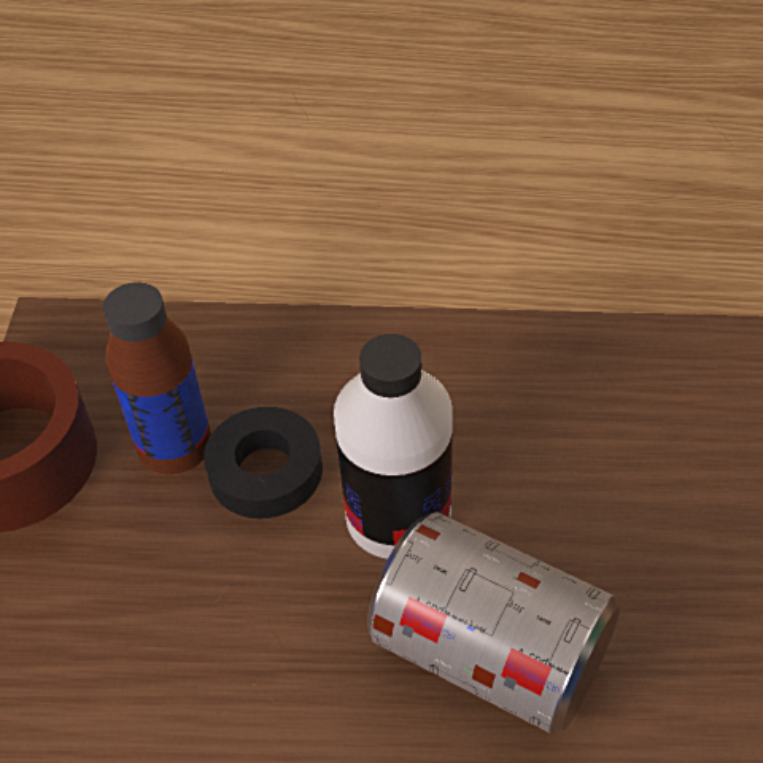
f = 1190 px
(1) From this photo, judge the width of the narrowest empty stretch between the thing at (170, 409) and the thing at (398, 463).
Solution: ~0.091 m.
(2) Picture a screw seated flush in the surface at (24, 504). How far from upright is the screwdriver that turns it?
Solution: ~90°.
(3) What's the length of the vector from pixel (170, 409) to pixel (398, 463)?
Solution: ~0.145 m.
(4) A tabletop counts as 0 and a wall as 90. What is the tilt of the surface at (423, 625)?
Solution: ~53°.
